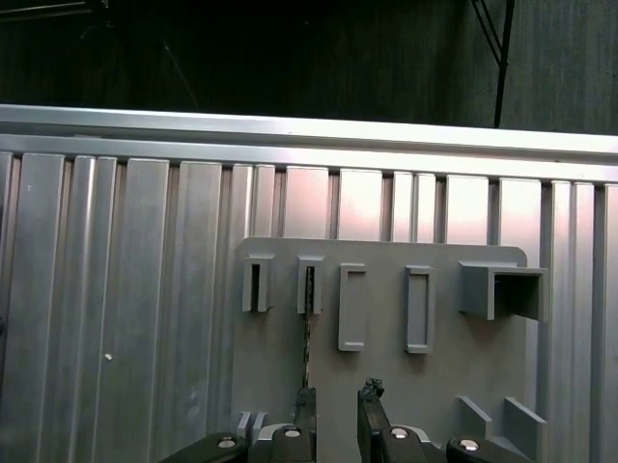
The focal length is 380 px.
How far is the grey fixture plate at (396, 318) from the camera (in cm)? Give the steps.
Actual span ≈ 20.7 cm
Opposite edges: (234, 349), (525, 353)
Apparent span = √((525 - 234)² + (353 - 349)²) = 291 px
Distance = focal length × actual span / apparent span = 380 × 20.7 / 291 = 27.0 cm
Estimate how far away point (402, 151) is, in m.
0.29
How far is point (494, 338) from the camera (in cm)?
27.2
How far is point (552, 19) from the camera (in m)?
1.14
